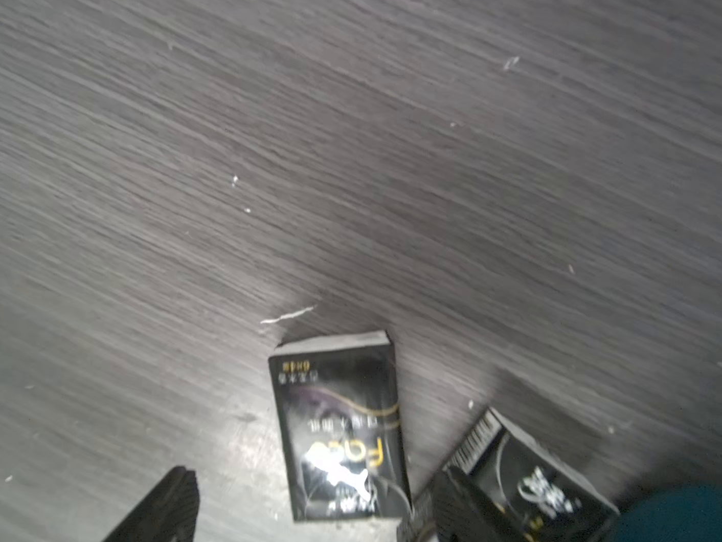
Camera distance of pixel x=511, y=457?
(a) 15 mm
(b) 31 mm
(c) 128 mm
(d) 63 mm
Answer: c
Tell me if the tilted packet at x=524, y=487 is nearer to the camera than 90 mm.
(a) Yes
(b) No
Answer: b
The flat rectangular Face packet at x=340, y=428: less than 240 mm from camera?
(a) No
(b) Yes
Answer: b
Pixel x=718, y=278 from the tilted packet at x=524, y=487, distance?
(a) 103 mm
(b) 157 mm
Answer: a
Pick the nearer of pixel x=718, y=278 and pixel x=337, y=400.
(a) pixel x=337, y=400
(b) pixel x=718, y=278
Answer: a
how about pixel x=213, y=137, is it farther than 300 mm from the camera
(a) No
(b) Yes
Answer: a
Tell me how far into the scene pixel x=504, y=257 sits, measured from the camera.
(a) 85 mm
(b) 142 mm
Answer: b
